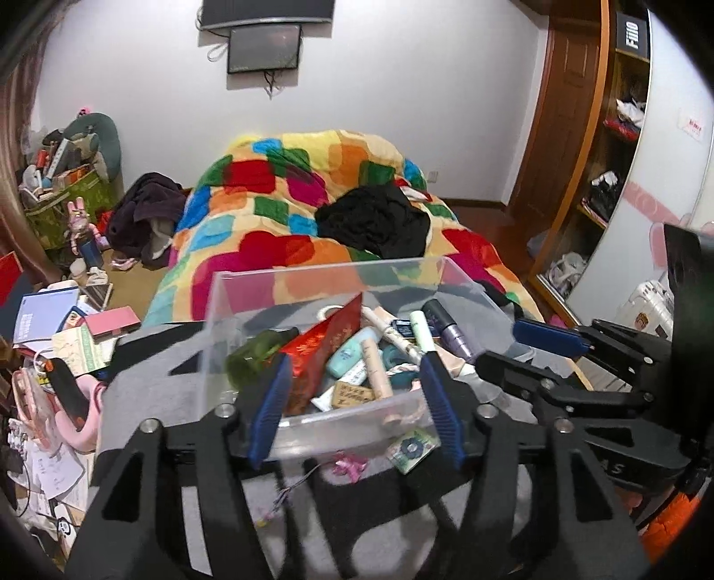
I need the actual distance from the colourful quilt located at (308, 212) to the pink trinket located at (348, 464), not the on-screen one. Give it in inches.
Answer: 27.5 in
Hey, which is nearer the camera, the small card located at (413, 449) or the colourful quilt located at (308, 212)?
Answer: the small card
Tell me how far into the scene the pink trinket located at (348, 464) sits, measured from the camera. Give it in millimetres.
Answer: 178 mm
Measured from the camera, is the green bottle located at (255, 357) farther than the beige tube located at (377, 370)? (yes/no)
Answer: no
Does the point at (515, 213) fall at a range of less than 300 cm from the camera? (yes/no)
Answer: yes
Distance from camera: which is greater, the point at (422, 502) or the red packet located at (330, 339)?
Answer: the red packet located at (330, 339)
